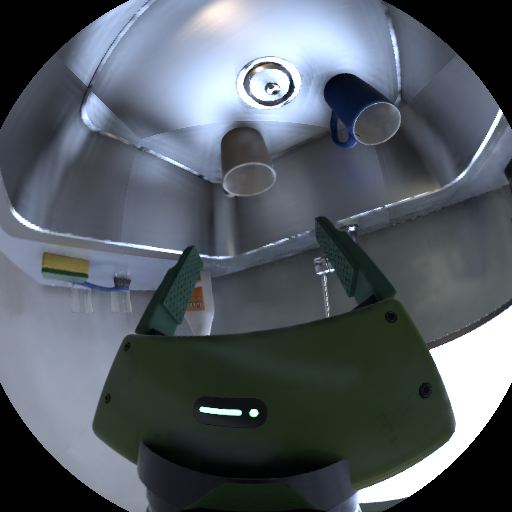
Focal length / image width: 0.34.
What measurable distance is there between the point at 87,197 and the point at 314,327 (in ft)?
0.879

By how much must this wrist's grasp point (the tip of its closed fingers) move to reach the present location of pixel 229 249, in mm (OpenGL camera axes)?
(-52, 1, -195)

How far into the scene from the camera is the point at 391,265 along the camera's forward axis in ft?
0.955

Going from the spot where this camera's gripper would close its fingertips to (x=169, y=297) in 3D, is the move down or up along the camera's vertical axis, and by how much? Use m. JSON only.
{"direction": "down", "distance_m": 0.038}

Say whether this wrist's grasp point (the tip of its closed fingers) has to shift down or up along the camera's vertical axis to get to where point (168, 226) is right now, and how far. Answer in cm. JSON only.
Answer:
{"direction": "up", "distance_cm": 3.5}

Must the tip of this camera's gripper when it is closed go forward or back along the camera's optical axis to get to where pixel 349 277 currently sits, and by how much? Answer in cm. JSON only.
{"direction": "back", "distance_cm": 6.6}

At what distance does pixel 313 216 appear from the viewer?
264 millimetres

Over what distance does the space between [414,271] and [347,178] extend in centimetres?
25.1

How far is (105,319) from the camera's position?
45.7cm

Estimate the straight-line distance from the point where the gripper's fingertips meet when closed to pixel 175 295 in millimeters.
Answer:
77

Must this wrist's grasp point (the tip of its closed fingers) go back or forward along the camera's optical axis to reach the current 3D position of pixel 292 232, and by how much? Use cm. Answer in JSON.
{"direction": "forward", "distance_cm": 13.8}

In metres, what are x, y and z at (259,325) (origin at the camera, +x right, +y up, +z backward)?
(0.010, -0.195, -0.457)

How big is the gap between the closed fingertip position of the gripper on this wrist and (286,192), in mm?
186

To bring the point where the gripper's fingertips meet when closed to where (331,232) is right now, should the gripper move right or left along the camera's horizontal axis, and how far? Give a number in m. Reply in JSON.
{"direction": "right", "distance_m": 0.052}

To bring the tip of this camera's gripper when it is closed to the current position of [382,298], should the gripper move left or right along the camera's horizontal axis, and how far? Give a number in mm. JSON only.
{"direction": "right", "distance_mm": 52}

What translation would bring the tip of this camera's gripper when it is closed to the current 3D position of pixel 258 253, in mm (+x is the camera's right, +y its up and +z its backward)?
(6, -7, -197)

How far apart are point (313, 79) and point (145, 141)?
27.5 centimetres

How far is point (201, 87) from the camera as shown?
14.0 centimetres

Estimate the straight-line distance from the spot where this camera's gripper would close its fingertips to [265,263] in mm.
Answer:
324

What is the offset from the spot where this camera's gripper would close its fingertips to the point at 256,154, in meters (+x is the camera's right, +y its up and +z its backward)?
(0.002, 0.124, -0.058)
